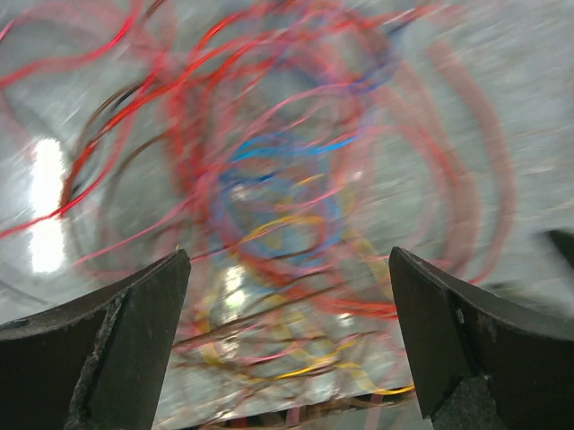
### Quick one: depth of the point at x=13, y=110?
156 mm

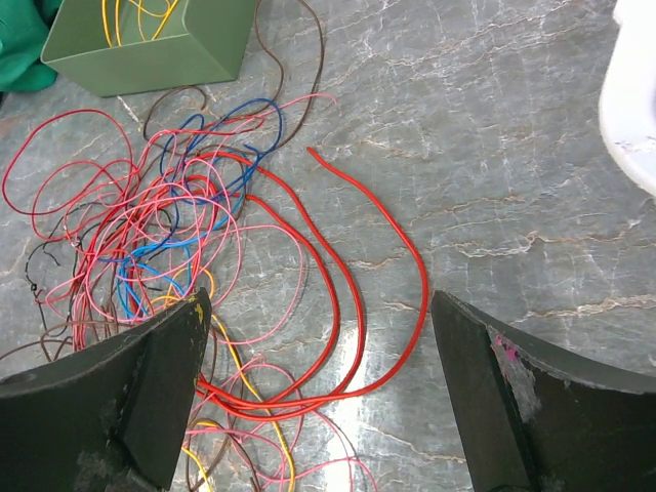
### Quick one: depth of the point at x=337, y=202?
276 mm

